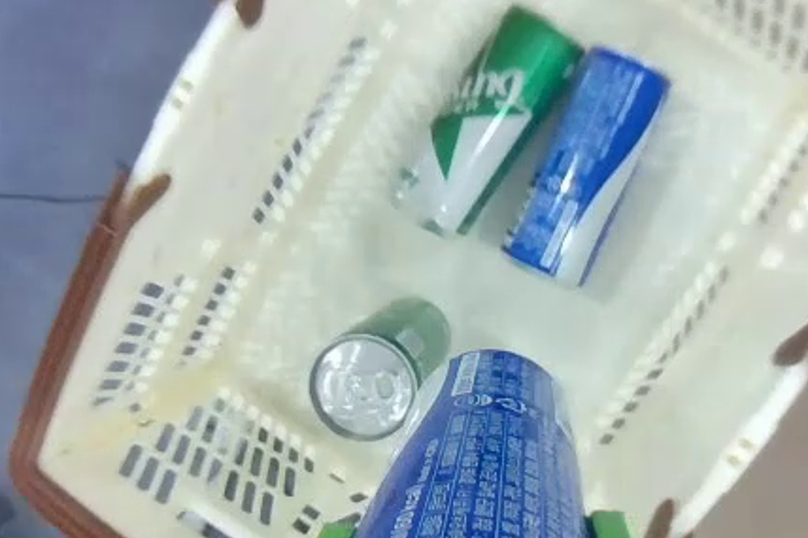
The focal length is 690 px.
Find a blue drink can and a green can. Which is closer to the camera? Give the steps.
Blue drink can: pixel (557, 236), depth ≈ 35.5 cm
Green can: pixel (372, 369), depth ≈ 30.7 cm
Comparison: 30.7 < 35.5
Closer: green can
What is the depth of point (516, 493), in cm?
12.5
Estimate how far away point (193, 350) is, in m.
0.40
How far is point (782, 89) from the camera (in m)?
0.35
